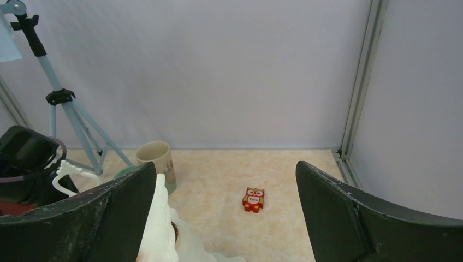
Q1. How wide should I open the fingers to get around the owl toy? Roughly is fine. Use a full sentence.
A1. The owl toy is approximately 5 centimetres in width.

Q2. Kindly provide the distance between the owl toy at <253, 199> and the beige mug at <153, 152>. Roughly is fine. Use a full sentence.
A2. The vector from the owl toy at <253, 199> to the beige mug at <153, 152> has a length of 31 centimetres.

